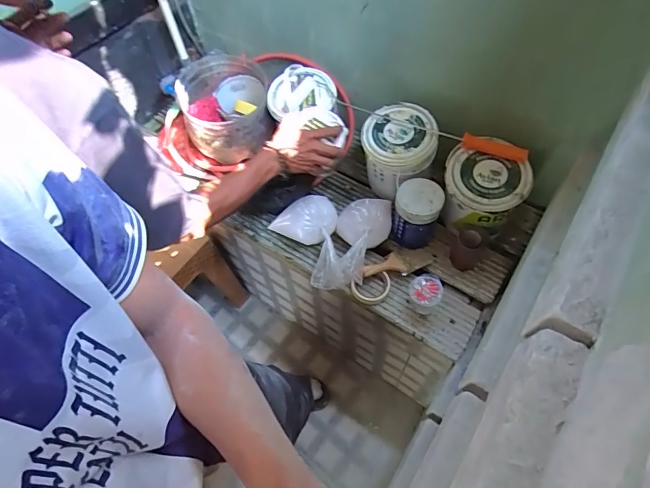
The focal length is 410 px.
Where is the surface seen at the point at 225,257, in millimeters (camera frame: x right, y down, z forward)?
(-318, 43, 1296)

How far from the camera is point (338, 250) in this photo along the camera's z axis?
104.6cm

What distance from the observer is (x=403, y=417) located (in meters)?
1.297

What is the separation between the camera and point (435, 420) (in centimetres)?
85.5

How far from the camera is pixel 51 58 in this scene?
48.5 cm

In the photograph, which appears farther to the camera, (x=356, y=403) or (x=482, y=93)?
(x=356, y=403)

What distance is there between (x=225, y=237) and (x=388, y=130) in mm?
568

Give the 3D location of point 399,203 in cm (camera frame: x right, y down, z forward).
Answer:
(16.6, -9.0, 90.6)

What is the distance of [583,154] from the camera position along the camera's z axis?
0.797 meters

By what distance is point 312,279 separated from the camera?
1.004 m

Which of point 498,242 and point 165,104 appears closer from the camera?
point 498,242

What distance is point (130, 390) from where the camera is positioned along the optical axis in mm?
330

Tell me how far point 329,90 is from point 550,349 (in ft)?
2.769

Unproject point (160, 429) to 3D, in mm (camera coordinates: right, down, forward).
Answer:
(-140, 158, 348)

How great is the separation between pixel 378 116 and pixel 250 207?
1.327 feet

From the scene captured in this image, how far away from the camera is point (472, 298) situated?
97.8 cm

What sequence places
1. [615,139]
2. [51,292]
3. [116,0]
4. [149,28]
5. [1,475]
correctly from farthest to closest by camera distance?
[149,28], [116,0], [615,139], [51,292], [1,475]

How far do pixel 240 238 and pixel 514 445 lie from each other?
919 mm

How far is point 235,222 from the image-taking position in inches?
43.40

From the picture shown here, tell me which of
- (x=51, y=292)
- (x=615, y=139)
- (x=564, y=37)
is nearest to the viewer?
(x=51, y=292)

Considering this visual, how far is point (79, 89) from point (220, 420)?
16.93 inches

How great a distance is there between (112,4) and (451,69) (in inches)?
34.06

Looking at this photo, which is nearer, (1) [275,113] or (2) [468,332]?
(2) [468,332]
